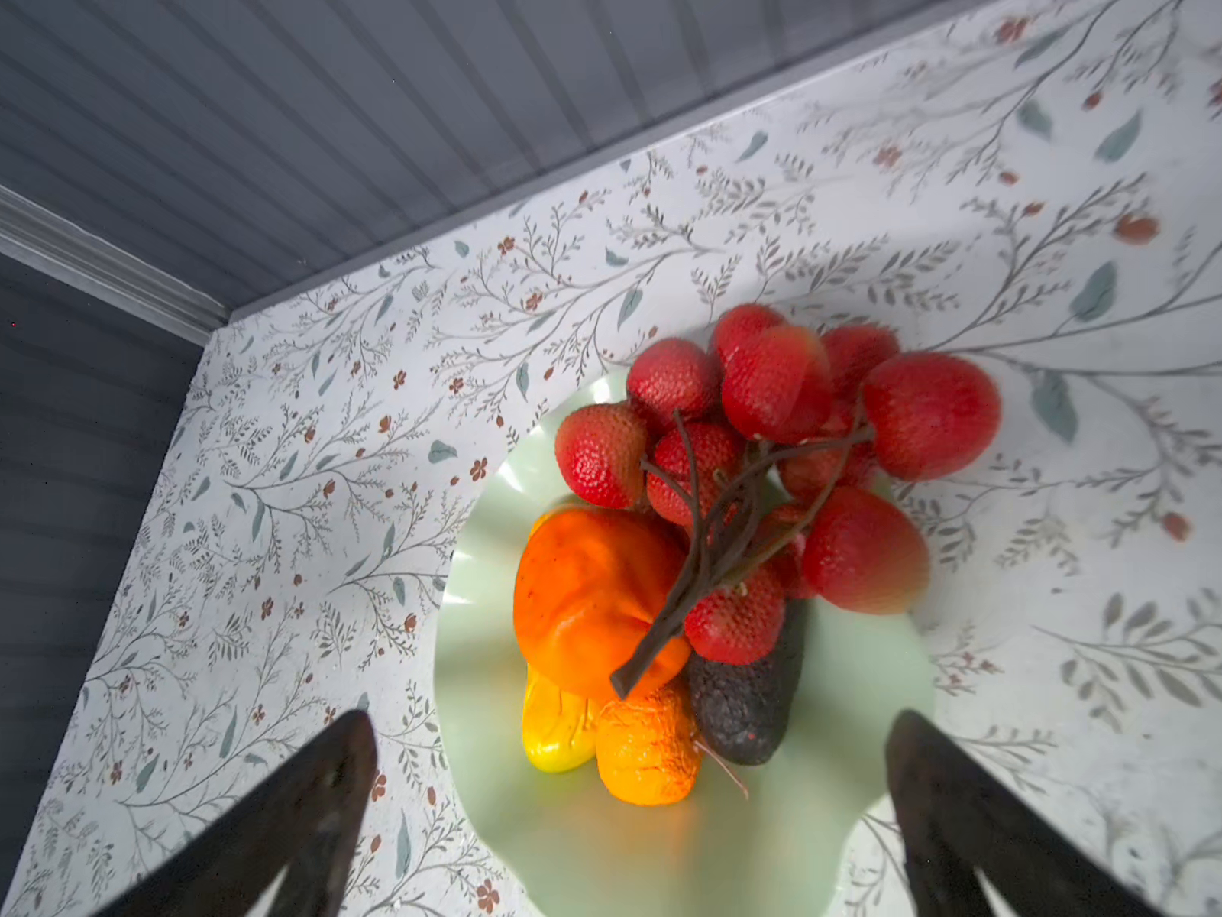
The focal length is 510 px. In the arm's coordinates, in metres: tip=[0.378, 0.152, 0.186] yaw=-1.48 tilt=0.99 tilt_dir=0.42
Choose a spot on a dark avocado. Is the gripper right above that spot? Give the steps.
Dark avocado: pixel (748, 698)
Spot straight below the gripper: (778, 719)
Error right in the image ≈ -0.009 m
Error up in the image ≈ 0.007 m
Image right, in the arm's axes = (cos(yaw), sin(yaw)) = (cos(-1.48), sin(-1.48)) = (0.091, -0.996)
Image up, in the arm's axes = (-sin(yaw), cos(yaw)) = (0.996, 0.091)
Move = error right × image right + error up × image up = -0.009 × (0.091, -0.996) + 0.007 × (0.996, 0.091) = (0.006, 0.010) m
New position = tip + move = (0.378, 0.152) + (0.006, 0.010) = (0.384, 0.162) m
Length of the move = √(0.006² + 0.010²) = 0.012 m
Lined up (within 0.02 m)? 0.012 < 0.02, so yes
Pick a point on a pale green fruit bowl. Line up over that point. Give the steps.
Pale green fruit bowl: pixel (641, 849)
Spot straight below the gripper: (778, 719)
Error right in the image ≈ -0.061 m
Error up in the image ≈ -0.045 m
Image right, in the arm's axes = (cos(yaw), sin(yaw)) = (cos(-1.48), sin(-1.48)) = (0.091, -0.996)
Image up, in the arm's axes = (-sin(yaw), cos(yaw)) = (0.996, 0.091)
Move = error right × image right + error up × image up = -0.061 × (0.091, -0.996) + (-0.045) × (0.996, 0.091) = (-0.050, 0.057) m
New position = tip + move = (0.378, 0.152) + (-0.050, 0.057) = (0.328, 0.209) m
Length of the move = √((-0.050)² + 0.057²) = 0.076 m
Lined up to begin with (within 0.02 m)? 0.076 ≥ 0.02, so no
